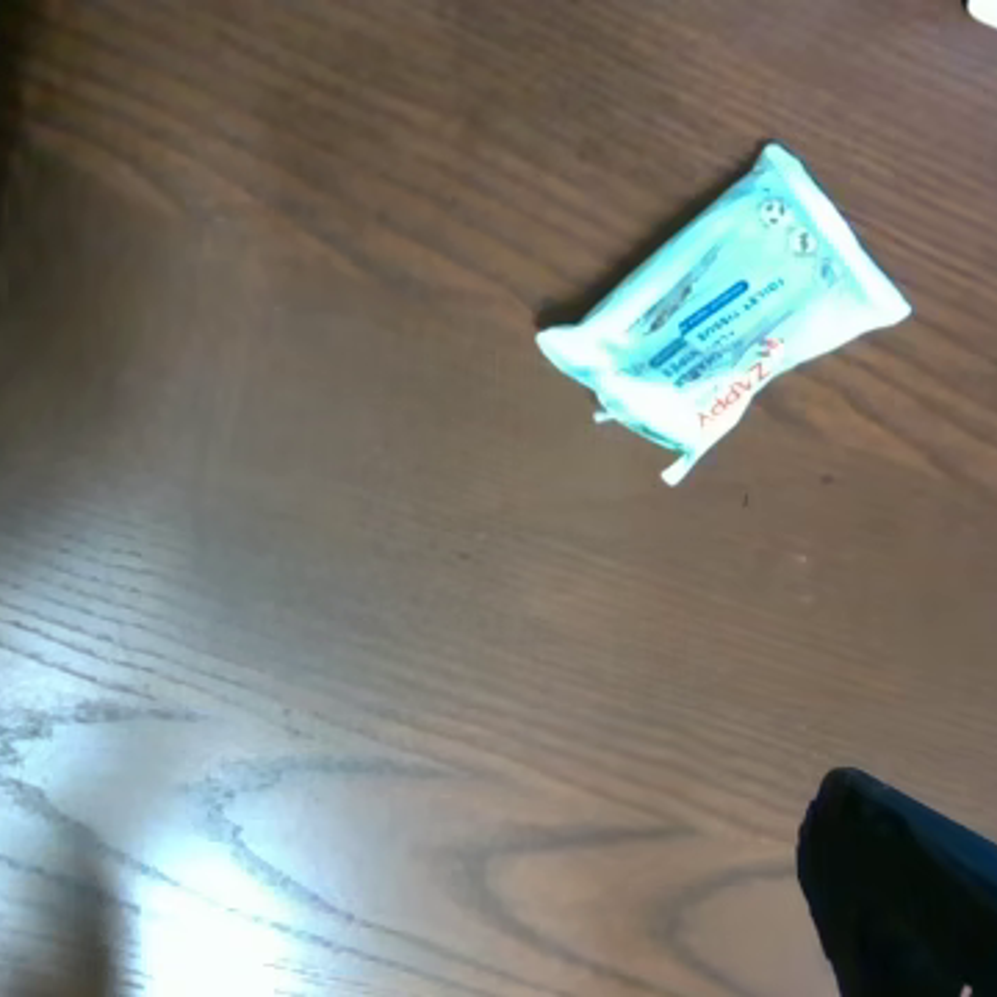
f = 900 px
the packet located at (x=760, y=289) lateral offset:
Right by 14.9 centimeters.
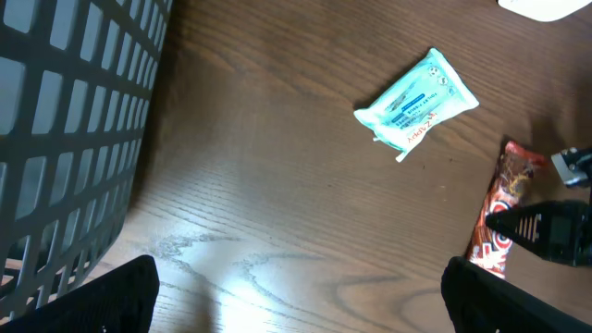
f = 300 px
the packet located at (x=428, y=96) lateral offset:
Right by 14.9 centimeters.
